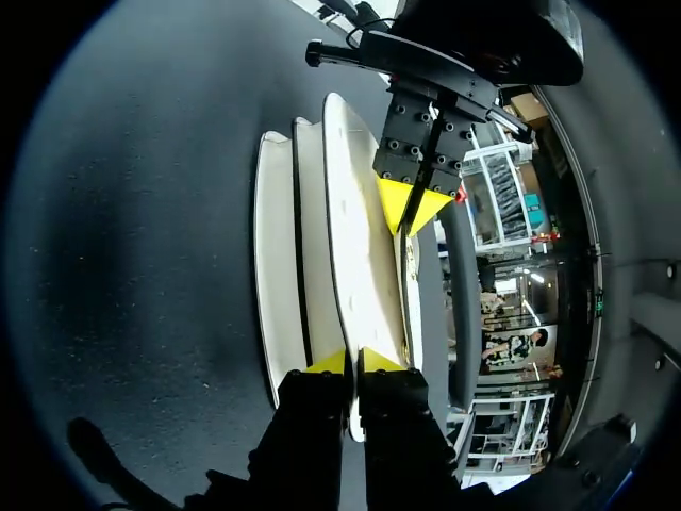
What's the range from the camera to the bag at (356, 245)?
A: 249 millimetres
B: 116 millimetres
B

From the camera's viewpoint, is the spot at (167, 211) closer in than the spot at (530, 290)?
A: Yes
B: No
A

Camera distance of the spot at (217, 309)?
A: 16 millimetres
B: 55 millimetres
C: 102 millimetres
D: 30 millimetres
C

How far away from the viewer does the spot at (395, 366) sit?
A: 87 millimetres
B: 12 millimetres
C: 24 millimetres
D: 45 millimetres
A

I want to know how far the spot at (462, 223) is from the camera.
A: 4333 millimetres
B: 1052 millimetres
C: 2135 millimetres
B

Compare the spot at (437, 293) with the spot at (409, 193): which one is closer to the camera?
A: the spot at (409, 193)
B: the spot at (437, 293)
A

